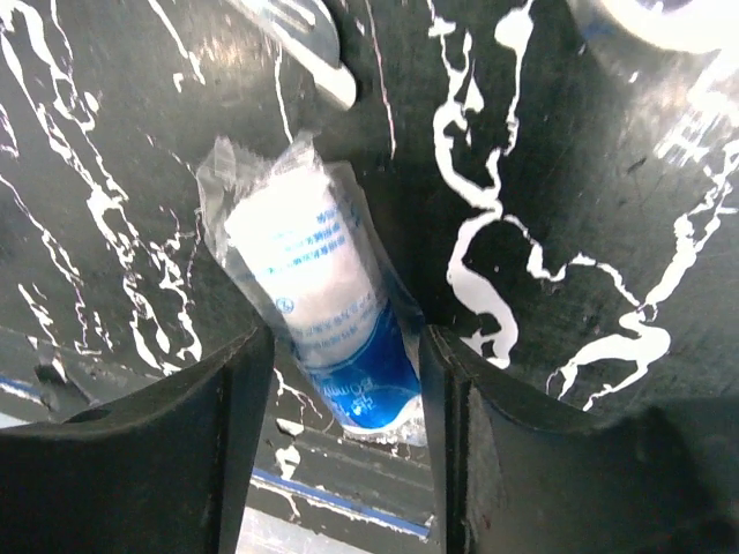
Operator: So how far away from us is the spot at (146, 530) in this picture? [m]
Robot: 0.065 meters
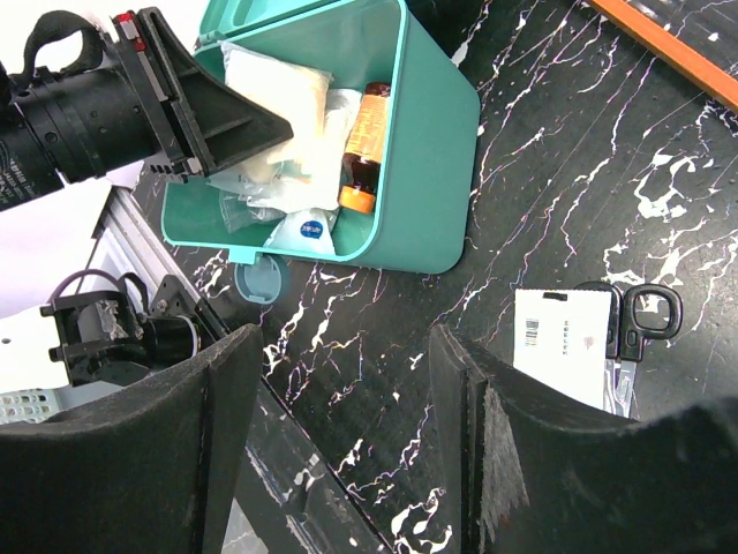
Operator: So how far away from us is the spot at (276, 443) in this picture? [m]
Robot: 0.444 meters
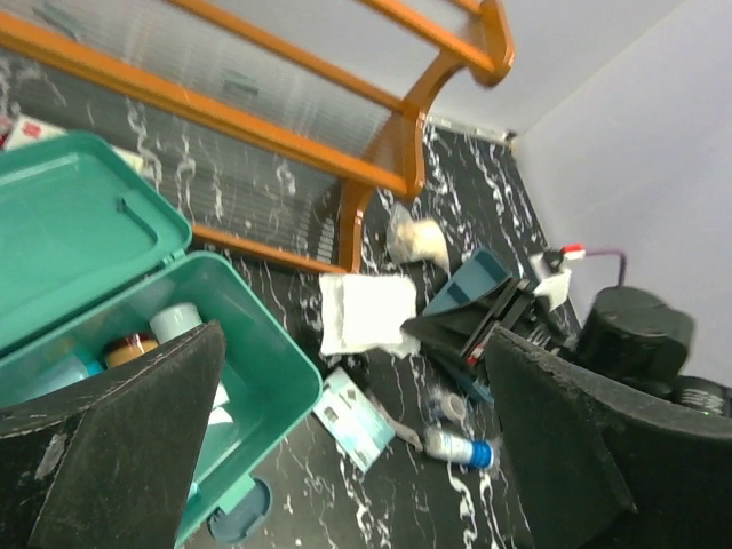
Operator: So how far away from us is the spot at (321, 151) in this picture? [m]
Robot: 0.432 meters
